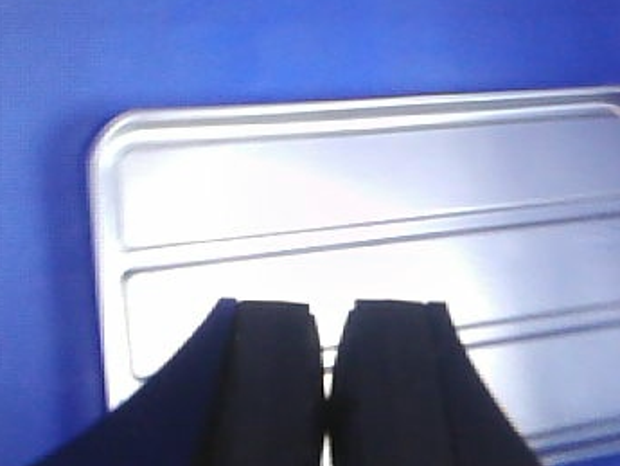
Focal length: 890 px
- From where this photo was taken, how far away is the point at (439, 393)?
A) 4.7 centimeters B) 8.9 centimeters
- B
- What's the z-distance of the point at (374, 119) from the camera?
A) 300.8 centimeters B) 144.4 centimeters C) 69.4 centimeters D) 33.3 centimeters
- D
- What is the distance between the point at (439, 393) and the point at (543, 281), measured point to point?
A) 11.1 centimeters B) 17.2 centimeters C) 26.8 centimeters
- C
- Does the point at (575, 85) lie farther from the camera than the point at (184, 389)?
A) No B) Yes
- B
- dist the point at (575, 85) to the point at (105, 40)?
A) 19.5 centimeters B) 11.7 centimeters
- A
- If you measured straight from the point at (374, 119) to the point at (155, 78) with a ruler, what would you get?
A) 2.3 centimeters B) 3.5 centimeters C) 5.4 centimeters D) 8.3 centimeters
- D
